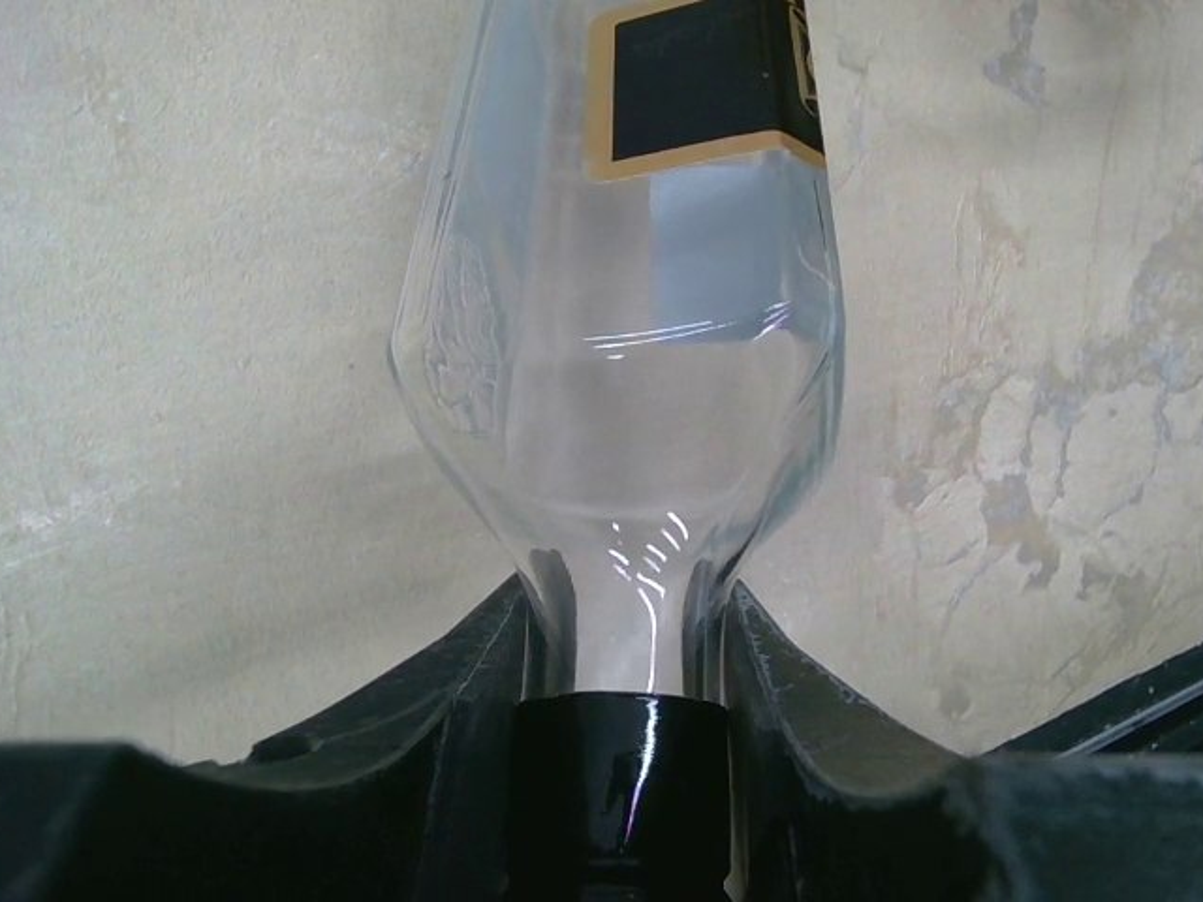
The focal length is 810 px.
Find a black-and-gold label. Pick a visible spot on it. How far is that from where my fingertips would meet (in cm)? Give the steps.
Where the fingertips would meet: at (633, 589), depth ~ 14.8 cm
Black-and-gold label: at (705, 93), depth ~ 12.5 cm
Ahead = object depth - fingertip depth = 12.5 - 14.8 = -2.3 cm
Right of the fingertips ~ 1.2 cm
Down from the fingertips ~ -8.0 cm
Total distance = sqrt(ahead**2 + right**2 + down**2) = sqrt((-2.3)**2 + 1.2**2 + (-8.0)**2) = 8.4 cm
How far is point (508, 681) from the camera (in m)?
0.10
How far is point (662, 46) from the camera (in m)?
0.13
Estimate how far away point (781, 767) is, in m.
0.07
